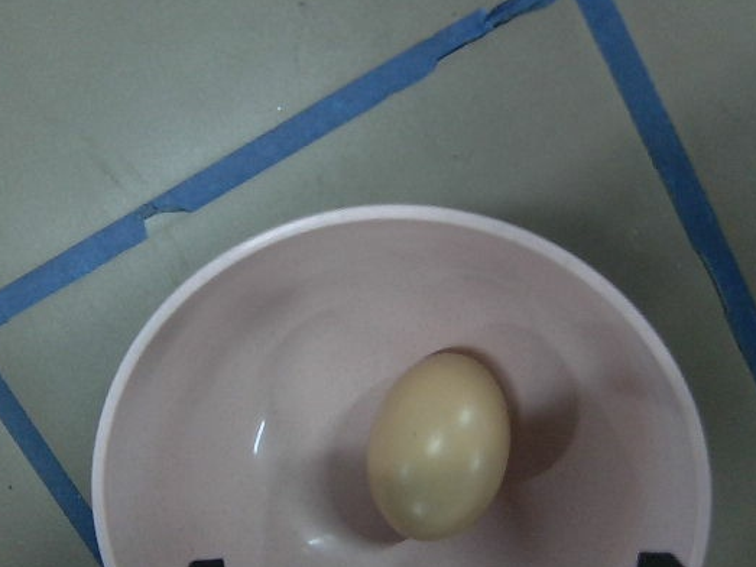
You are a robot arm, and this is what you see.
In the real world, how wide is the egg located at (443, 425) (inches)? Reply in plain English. To grasp the egg located at (443, 425), the gripper must open about 1.6 inches.
